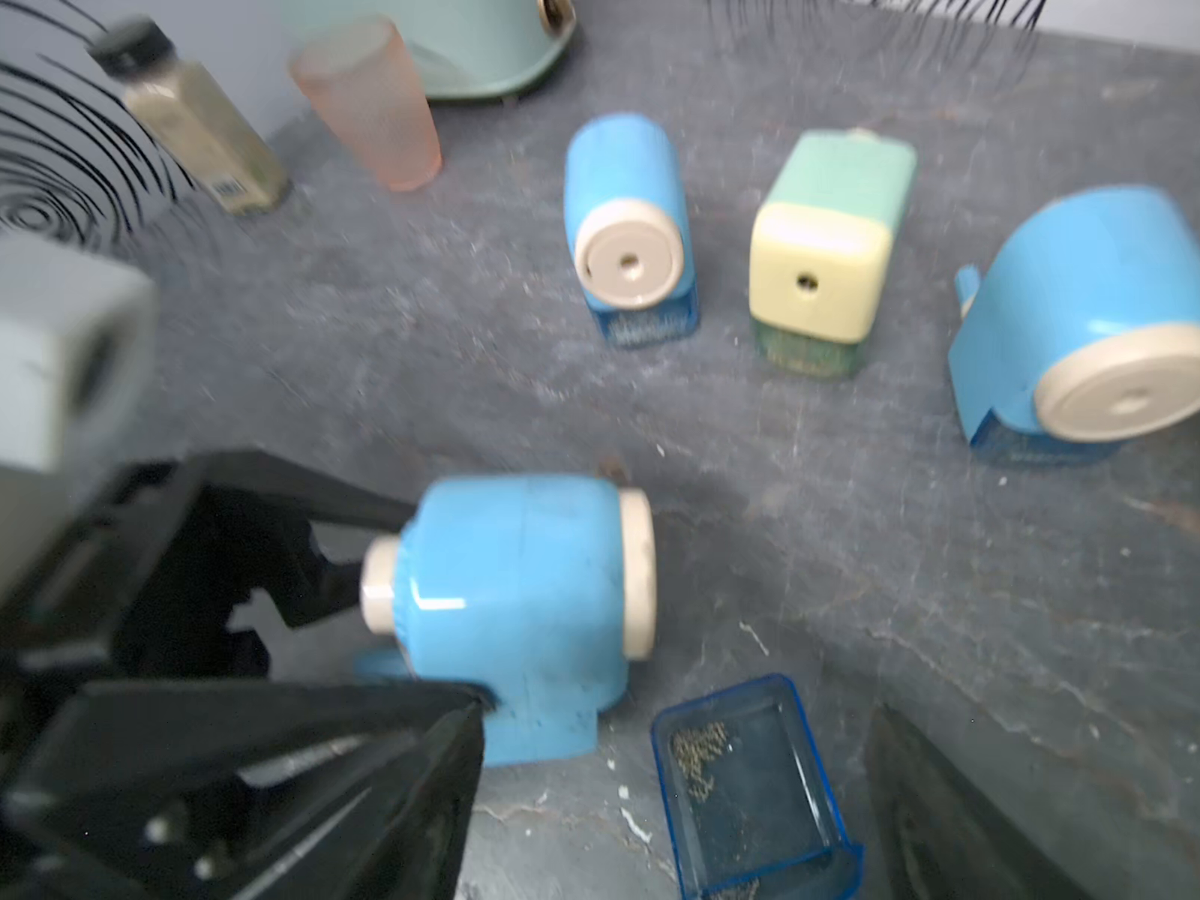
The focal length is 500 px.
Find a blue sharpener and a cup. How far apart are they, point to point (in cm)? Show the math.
Blue sharpener: pixel (626, 217), depth ~ 20.7 cm
Cup: pixel (352, 70), depth ~ 31.3 cm
Gap in the image plane ~ 22.4 cm
Depth gap = 31.3 - 20.7 = 10.6 cm
Distance = sqrt(gap in the image plane**2 + depth gap**2) = sqrt(22.4**2 + 10.6**2) = 24.8 cm
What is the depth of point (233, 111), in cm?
36.6
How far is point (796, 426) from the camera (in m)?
0.24
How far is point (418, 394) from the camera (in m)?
0.28
